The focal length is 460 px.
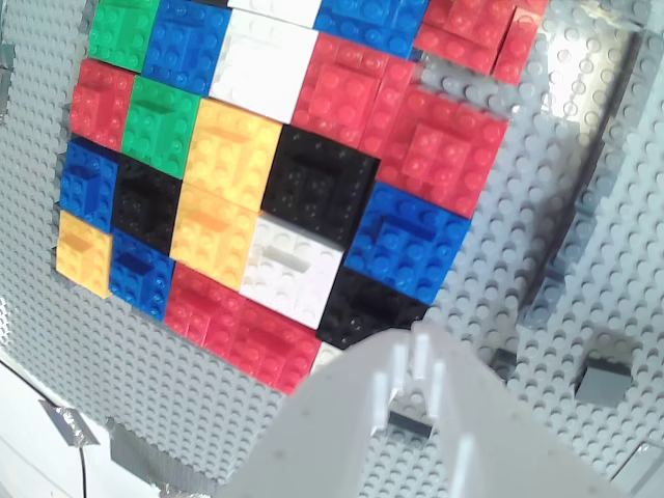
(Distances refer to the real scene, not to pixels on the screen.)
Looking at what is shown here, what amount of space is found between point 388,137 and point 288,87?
39 mm

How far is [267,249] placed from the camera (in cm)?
17.5

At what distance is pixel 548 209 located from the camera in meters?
0.17

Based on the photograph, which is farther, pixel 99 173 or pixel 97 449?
pixel 97 449

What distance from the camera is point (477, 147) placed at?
14.6 cm

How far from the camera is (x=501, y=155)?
163 mm

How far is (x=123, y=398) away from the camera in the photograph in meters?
0.25

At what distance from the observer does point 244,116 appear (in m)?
0.16

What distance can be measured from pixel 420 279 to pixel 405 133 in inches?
1.99

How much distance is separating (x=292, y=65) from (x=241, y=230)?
0.07 meters

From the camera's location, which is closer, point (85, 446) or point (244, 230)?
point (244, 230)

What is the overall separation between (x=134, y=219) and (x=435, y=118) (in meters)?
0.13

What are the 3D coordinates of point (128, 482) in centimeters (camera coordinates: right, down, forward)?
(-18.3, 20.5, 28.2)

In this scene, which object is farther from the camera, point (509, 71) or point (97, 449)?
point (97, 449)

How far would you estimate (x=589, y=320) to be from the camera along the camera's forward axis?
0.17 m

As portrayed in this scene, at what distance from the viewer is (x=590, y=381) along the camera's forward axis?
0.570ft

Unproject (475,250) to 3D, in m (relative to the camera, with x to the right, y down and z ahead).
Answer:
(0.043, 0.013, 0.176)

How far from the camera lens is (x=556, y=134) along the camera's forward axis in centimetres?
15.7

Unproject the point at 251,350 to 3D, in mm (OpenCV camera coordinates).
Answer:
(-46, 55, 180)

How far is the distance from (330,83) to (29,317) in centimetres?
26.3

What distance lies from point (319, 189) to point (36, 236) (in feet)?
0.66
